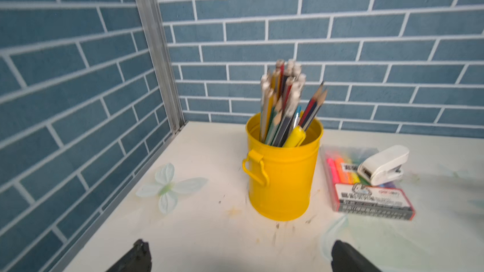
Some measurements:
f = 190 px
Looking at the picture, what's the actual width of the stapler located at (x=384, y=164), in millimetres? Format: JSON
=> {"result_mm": 43}
